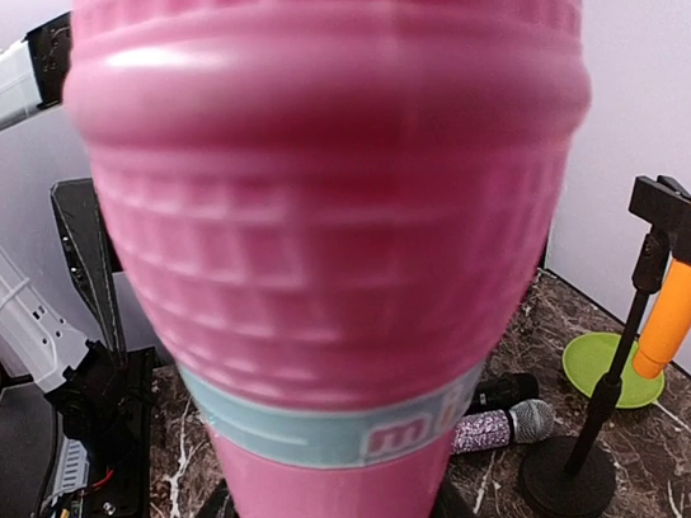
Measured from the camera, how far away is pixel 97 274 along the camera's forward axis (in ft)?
0.512

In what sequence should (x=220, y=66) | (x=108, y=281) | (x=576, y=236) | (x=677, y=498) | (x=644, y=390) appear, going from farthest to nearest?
1. (x=576, y=236)
2. (x=644, y=390)
3. (x=677, y=498)
4. (x=108, y=281)
5. (x=220, y=66)

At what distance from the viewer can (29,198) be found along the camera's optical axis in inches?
19.50

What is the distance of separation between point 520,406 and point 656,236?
0.844ft

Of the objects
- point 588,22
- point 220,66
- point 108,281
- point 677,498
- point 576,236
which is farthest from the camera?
point 576,236

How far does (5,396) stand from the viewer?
53.0cm

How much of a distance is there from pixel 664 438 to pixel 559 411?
0.475 ft

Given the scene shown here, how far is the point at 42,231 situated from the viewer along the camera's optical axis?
0.520 meters

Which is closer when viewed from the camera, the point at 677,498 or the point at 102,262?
the point at 102,262

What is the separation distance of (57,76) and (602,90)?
70.1 cm

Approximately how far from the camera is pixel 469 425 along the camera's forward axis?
16.58 inches

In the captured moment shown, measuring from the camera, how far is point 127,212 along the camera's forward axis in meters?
0.047

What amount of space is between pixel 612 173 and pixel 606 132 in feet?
0.214

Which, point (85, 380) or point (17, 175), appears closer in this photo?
point (85, 380)

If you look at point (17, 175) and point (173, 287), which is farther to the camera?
point (17, 175)

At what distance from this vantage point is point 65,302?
1.887 ft

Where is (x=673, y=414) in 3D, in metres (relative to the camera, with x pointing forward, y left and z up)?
(0.422, -0.422, -0.192)

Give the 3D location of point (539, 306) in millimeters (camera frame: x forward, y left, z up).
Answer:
(664, -318, -76)

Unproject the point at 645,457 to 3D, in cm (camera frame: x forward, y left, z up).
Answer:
(37.8, -34.5, -22.1)

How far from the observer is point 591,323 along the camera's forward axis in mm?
609

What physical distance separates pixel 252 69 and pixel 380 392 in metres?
0.039

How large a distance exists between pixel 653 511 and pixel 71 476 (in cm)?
65.9

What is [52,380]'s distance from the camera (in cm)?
35.3
